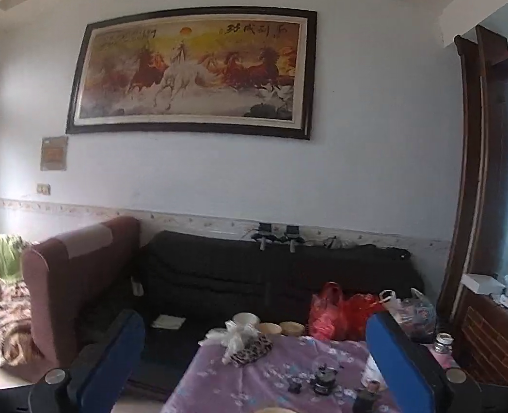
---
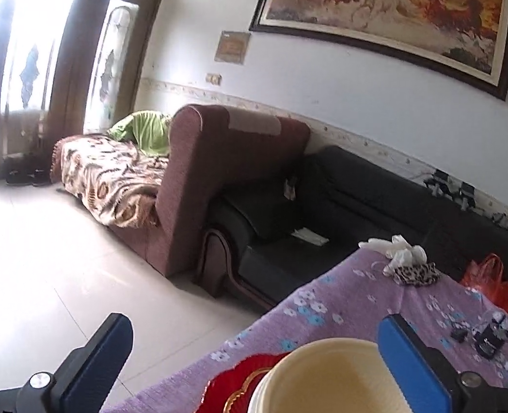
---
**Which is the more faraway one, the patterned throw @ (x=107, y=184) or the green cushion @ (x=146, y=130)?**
green cushion

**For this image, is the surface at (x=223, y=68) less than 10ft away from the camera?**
Yes

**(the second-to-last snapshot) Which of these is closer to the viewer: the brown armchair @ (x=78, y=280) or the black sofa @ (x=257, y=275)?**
brown armchair

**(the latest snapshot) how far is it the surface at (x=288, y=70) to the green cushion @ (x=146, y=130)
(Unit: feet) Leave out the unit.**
4.1

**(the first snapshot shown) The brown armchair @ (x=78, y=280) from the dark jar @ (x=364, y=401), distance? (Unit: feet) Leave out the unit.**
4.7

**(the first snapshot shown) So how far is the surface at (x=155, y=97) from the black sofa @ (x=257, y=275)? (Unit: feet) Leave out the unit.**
4.8

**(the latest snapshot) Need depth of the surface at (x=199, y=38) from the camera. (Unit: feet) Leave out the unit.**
8.1

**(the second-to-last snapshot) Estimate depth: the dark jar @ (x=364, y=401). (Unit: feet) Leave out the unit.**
2.0

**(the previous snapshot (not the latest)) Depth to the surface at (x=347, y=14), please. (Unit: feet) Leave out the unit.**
6.1

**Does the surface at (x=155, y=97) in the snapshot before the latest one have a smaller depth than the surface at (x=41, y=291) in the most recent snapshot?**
No

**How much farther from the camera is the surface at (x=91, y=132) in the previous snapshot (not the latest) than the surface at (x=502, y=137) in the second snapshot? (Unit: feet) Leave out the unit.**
2.6

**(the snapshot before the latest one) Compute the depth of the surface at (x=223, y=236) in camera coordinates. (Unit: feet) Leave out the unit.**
6.8

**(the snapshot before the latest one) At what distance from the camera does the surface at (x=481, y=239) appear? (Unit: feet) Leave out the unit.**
4.8

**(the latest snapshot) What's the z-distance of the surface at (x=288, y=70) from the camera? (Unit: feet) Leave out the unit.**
6.7

